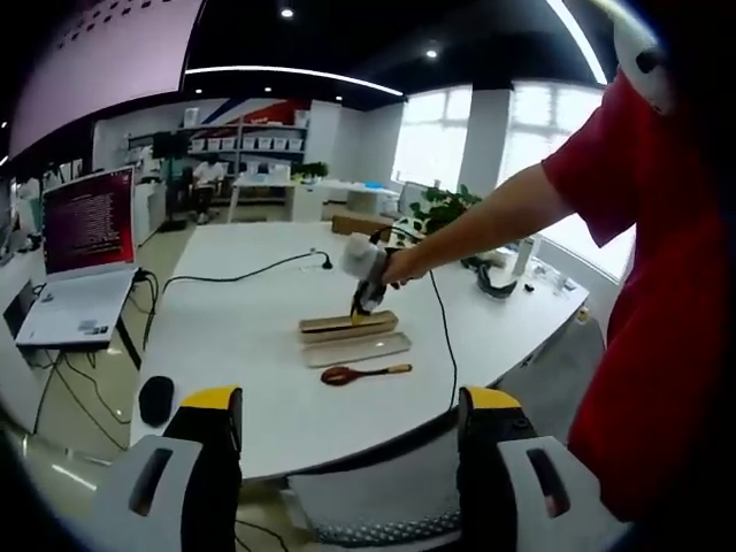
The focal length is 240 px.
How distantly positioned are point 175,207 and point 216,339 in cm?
460.5

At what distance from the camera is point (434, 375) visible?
0.46m

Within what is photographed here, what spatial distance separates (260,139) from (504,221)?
19.309 ft

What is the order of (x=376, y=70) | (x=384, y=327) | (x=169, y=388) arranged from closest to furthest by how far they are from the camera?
(x=169, y=388) < (x=384, y=327) < (x=376, y=70)

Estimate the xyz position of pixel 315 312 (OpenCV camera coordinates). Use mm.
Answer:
(-110, 84, 596)

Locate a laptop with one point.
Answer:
(70, 304)

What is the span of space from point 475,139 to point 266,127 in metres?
4.49

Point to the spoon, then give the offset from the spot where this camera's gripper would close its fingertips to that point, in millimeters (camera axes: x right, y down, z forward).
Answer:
(362, 373), offset (8, 129, 314)

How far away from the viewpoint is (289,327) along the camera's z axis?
52.8 cm

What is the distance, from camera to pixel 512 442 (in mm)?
57

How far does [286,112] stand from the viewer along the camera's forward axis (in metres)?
4.68

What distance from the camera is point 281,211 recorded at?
4381mm

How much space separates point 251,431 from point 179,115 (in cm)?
671.3

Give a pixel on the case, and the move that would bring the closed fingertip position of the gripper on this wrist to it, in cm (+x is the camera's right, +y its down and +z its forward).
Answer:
(346, 323), offset (-2.8, 5.4, 43.1)

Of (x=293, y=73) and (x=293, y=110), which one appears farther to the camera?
(x=293, y=110)

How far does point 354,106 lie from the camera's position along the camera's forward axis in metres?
5.10

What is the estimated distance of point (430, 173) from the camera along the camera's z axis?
3.59 m

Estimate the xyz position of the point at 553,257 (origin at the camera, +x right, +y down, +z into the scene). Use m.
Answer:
(1.902, -0.208, 1.828)

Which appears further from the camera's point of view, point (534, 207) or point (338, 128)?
point (338, 128)

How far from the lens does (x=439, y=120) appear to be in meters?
3.22
